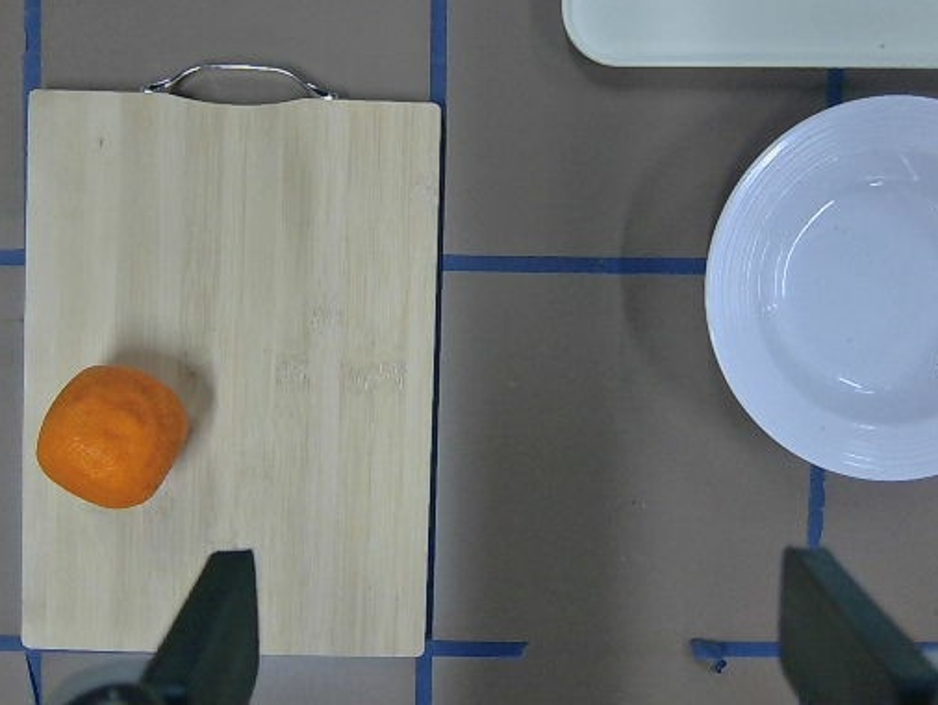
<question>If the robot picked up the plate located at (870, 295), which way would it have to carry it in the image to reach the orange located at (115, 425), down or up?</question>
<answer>down</answer>
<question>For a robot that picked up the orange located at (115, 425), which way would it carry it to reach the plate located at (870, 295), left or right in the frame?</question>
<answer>right</answer>
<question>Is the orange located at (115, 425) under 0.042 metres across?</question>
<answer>No</answer>
